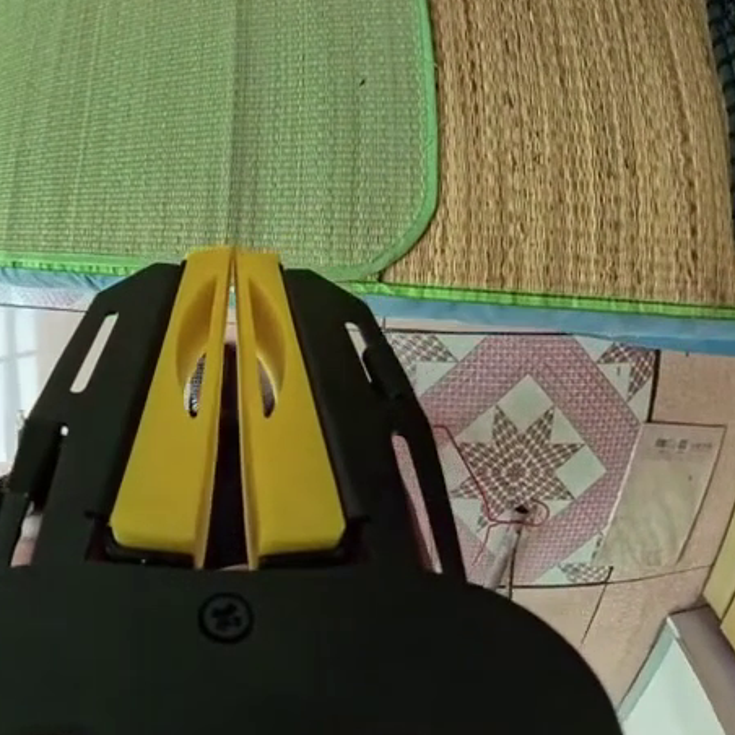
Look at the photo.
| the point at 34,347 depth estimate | 127.3 centimeters |
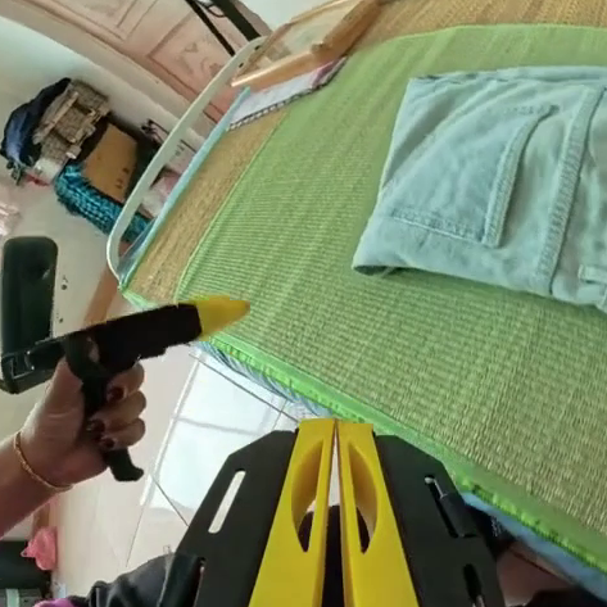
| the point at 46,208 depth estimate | 275.1 centimeters |
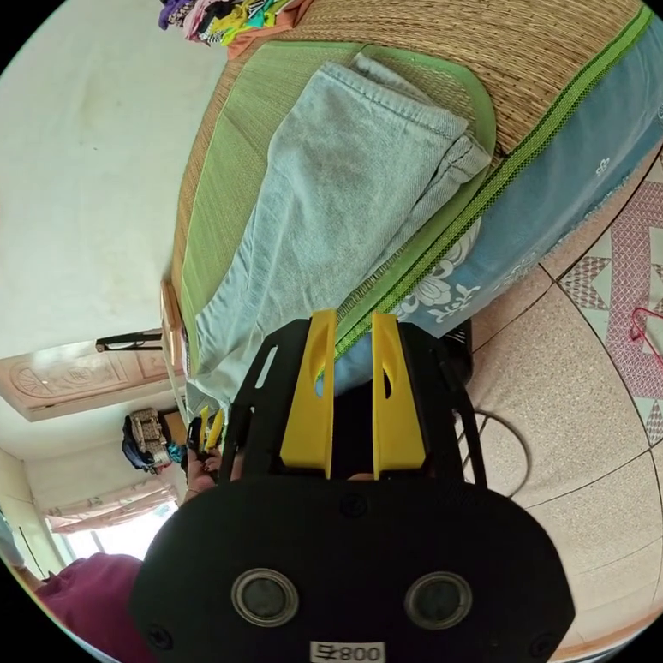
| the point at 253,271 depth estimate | 40.8 centimeters |
